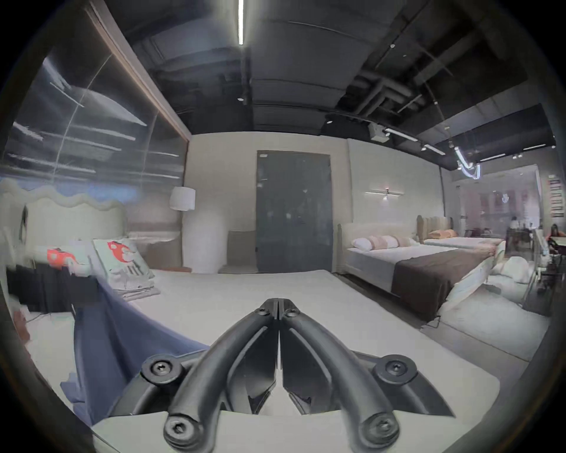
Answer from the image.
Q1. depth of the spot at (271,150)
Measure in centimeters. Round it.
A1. 294

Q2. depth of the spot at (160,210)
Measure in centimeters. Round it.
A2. 199

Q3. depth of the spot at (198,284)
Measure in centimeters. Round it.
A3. 102

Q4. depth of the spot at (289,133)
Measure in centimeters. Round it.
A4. 298

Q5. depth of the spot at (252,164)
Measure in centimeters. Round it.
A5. 290

